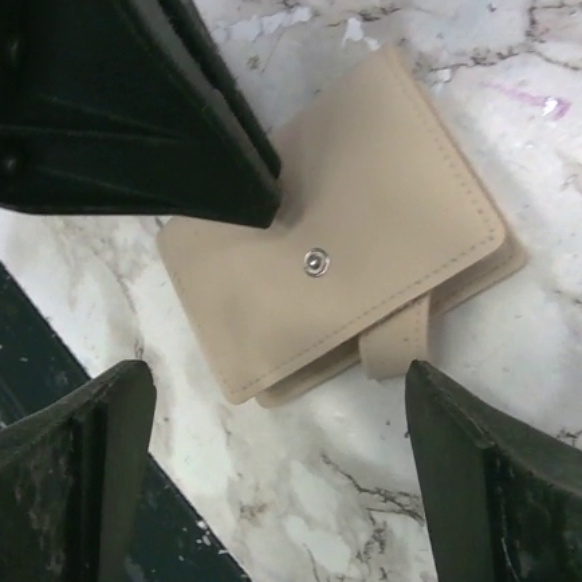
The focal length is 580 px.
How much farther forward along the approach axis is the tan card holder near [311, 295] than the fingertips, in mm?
roughly 36 millimetres
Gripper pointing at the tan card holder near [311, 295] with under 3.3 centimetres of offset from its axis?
yes
